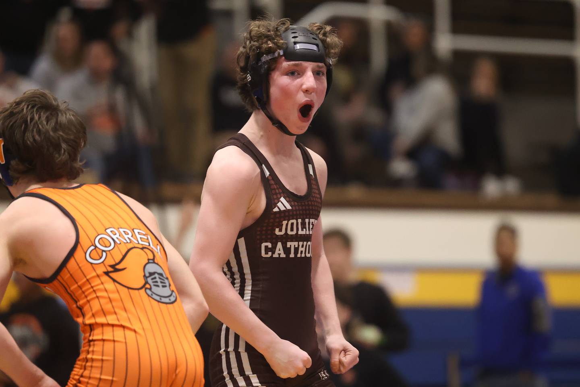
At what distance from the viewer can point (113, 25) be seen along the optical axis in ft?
52.8

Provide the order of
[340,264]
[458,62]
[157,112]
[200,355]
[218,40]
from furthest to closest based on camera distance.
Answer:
[458,62]
[218,40]
[157,112]
[340,264]
[200,355]

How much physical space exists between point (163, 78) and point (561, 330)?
5675mm

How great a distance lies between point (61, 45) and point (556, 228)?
6814mm

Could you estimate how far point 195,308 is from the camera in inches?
222

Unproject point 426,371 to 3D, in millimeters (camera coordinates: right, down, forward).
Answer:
(1382, 1793, 17016)

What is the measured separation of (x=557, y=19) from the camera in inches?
953

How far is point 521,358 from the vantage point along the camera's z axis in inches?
636

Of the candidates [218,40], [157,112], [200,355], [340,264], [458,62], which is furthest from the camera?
[458,62]

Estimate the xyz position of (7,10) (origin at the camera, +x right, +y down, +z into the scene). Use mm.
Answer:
(-2707, -1756, 16156)

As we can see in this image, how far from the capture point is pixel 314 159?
6.80m

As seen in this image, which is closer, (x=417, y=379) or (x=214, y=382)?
(x=214, y=382)

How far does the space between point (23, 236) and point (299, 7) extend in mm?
16421

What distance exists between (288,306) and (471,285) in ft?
41.5

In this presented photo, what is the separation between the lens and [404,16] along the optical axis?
21.5m

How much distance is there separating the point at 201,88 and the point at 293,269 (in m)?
10.7

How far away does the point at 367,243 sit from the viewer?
18156 millimetres

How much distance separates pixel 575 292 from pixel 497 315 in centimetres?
343

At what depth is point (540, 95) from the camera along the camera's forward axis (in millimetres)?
24859

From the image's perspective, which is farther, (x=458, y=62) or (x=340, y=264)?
(x=458, y=62)

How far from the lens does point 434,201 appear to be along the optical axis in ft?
61.6

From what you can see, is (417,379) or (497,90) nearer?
(417,379)

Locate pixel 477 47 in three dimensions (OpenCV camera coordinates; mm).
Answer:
(2522, -1955, 22609)
